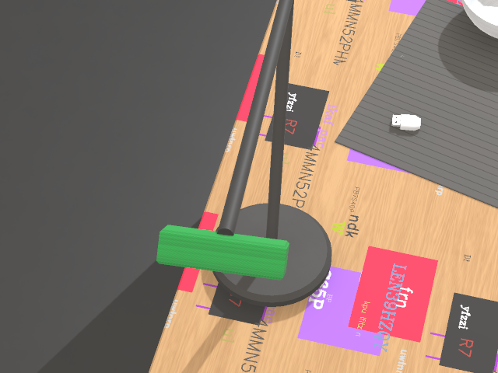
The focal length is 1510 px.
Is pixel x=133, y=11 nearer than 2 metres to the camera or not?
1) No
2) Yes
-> 1
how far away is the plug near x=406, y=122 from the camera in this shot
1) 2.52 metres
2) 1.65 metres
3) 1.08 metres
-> 2
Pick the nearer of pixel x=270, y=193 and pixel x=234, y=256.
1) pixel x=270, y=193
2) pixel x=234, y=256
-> 2
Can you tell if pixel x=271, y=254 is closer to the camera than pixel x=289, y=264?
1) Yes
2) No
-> 1
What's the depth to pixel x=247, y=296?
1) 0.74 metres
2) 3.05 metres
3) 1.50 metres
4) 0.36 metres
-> 3
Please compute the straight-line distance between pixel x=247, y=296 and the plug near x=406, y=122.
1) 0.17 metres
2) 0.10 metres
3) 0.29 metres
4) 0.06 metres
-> 3
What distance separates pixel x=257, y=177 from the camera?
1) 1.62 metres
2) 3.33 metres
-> 1
